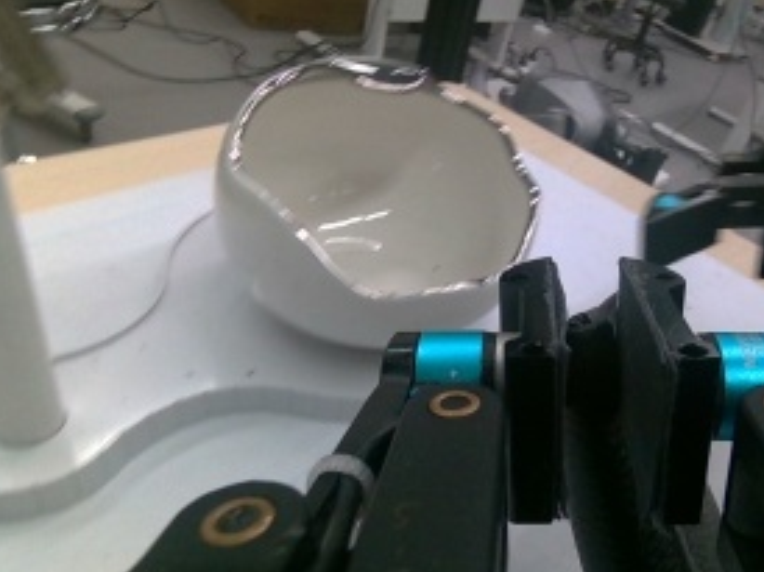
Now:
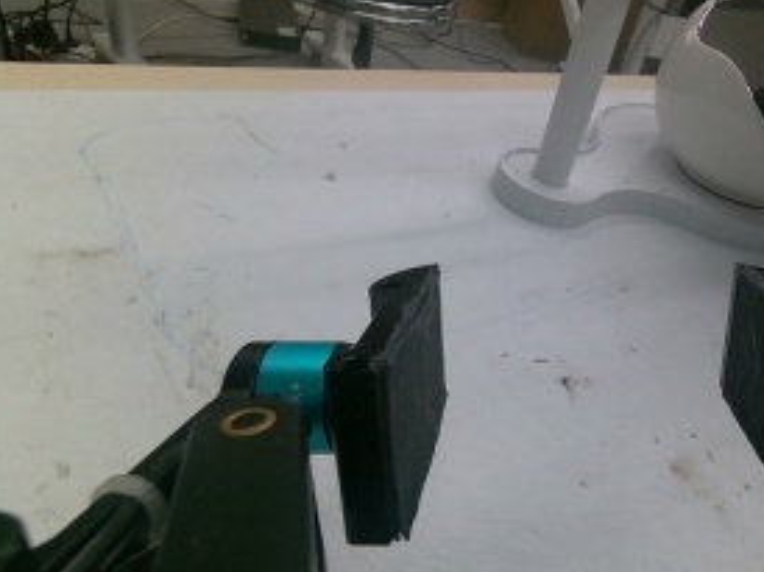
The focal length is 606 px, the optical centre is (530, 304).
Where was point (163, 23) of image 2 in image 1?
out of view
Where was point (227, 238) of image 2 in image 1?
out of view
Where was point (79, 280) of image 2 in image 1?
out of view
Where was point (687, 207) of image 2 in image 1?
[286, 391]
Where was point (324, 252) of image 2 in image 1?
out of view
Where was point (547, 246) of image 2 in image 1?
out of view
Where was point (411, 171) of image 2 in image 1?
out of view
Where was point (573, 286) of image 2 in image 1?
out of view
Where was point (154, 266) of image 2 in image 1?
out of view
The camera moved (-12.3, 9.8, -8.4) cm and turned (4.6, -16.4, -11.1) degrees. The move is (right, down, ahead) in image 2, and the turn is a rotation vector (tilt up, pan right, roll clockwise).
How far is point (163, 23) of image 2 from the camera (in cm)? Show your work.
Match in image 1: out of view, so can't triangulate
Depth ≈ 165.1 cm
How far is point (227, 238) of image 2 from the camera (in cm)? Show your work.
Match in image 1: out of view, so can't triangulate
Depth ≈ 23.3 cm
